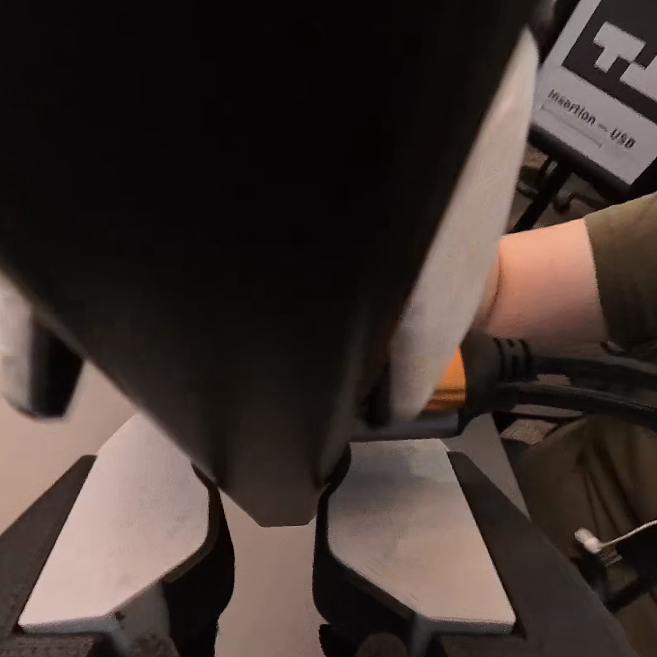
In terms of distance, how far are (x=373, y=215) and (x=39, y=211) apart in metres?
0.025

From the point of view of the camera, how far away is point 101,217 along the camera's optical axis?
0.035 meters

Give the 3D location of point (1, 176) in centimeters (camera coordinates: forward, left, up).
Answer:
(3.0, 2.3, 1.0)

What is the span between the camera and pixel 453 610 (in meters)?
0.061

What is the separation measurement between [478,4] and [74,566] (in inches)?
3.12

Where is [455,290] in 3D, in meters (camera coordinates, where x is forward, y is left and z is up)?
(0.058, -0.015, 0.004)

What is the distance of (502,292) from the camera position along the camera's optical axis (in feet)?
1.258

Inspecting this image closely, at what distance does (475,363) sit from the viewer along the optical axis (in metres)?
0.083

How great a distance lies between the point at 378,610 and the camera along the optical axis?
0.061 meters

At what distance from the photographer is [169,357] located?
0.048 m

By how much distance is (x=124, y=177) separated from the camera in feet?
0.108

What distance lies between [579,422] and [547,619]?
0.486 m

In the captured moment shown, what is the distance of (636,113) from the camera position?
26.54 inches

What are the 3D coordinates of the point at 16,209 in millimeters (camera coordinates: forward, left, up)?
(32, 23, 8)

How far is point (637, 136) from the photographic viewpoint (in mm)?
682
